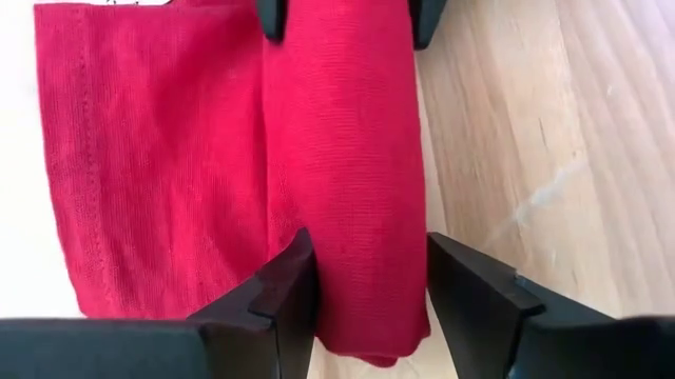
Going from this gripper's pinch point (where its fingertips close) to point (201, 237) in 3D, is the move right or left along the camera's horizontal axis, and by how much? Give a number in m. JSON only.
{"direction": "left", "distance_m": 0.056}

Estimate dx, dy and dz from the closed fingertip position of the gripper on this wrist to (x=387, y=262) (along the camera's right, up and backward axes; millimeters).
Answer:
(2, 2, 25)

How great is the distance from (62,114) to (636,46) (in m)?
0.191

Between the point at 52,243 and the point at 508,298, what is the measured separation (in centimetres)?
14.7

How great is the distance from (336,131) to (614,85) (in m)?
0.096

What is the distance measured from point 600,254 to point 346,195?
8.6 centimetres

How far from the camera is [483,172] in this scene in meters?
0.110

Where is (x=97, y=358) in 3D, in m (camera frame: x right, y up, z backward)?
(-0.026, -0.018, -0.037)

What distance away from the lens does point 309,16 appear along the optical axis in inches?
3.53

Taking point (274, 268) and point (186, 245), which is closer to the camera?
point (274, 268)

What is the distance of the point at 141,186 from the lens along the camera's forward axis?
11.5cm

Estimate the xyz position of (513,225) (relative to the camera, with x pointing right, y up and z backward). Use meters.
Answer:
(0.056, -0.010, -0.110)

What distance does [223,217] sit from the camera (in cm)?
11.3

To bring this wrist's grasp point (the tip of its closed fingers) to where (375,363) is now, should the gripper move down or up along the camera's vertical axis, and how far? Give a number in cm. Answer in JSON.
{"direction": "down", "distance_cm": 2.9}

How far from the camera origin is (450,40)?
114mm

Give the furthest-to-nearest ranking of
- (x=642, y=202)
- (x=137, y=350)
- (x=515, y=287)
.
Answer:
(x=642, y=202), (x=515, y=287), (x=137, y=350)

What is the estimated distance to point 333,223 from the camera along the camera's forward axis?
0.086 m

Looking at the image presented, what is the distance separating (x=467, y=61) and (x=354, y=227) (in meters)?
0.071

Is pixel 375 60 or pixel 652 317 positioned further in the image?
pixel 375 60

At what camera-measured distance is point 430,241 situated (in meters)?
0.097

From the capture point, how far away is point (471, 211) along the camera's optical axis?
0.358 ft

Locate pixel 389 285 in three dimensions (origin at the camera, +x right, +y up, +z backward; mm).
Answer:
(12, -23, -85)

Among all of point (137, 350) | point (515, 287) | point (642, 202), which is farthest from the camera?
point (642, 202)

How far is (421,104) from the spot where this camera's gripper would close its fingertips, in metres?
0.052

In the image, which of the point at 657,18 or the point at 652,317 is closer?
the point at 652,317

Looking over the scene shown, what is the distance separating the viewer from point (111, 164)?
11.5 cm
